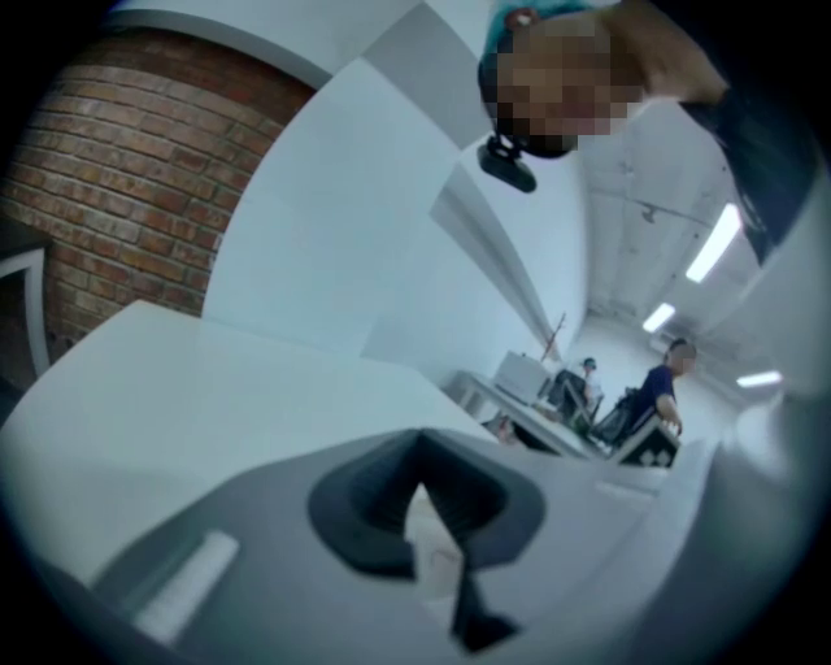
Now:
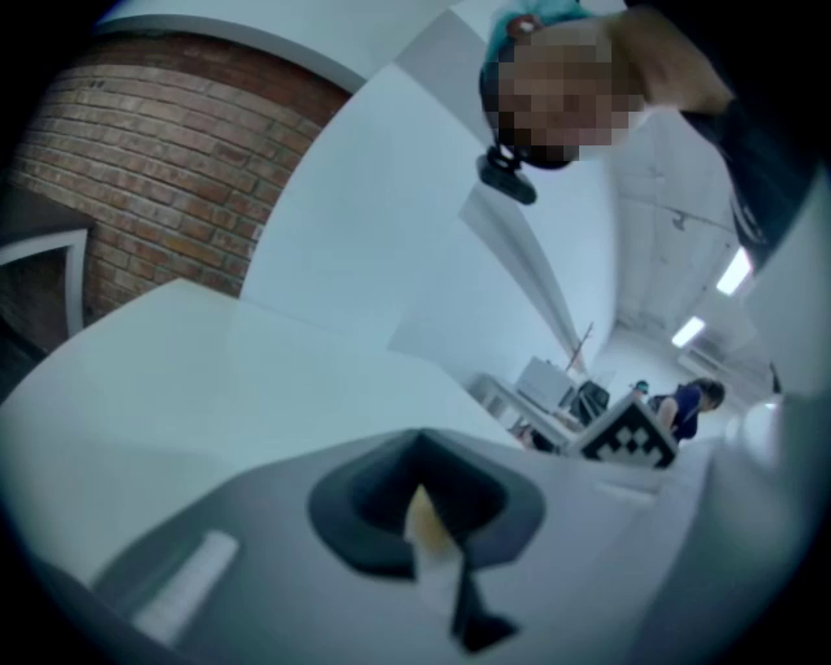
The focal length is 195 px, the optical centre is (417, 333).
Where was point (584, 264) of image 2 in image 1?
[555, 258]
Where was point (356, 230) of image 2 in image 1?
[321, 235]
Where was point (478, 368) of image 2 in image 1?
[454, 365]
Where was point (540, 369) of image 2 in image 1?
[517, 363]
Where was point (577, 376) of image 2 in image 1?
[552, 365]
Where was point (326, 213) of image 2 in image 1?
[288, 218]
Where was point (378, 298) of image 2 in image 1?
[348, 304]
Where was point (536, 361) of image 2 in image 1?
[512, 355]
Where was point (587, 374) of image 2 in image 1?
[562, 363]
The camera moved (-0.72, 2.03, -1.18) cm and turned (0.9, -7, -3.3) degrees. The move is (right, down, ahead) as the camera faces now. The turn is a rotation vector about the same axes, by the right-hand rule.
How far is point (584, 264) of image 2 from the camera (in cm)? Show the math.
Match in image 1: (555, 258)
Lens distortion: too large to triangulate
Depth ≈ 114.4 cm
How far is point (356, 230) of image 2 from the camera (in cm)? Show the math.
Match in image 1: (321, 235)
Lens distortion: too large to triangulate
Depth ≈ 40.6 cm
